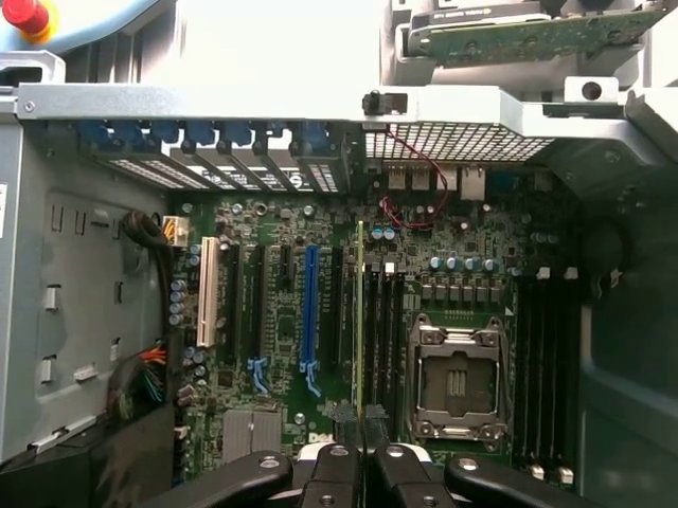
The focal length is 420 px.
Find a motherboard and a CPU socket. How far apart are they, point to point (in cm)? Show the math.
Motherboard: pixel (344, 306), depth: about 33.2 cm
CPU socket: pixel (458, 381), depth: about 32.1 cm
Difference in the image plane: about 10.4 cm
Depth difference = 33.2 - 32.1 = 1.1 cm
Distance = sqrt(difference in the image plane^2 + depth difference^2) = sqrt(10.4^2 + 1.1^2) = 10.5 cm
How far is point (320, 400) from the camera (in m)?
0.330
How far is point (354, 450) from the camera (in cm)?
10.3
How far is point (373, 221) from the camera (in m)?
0.333
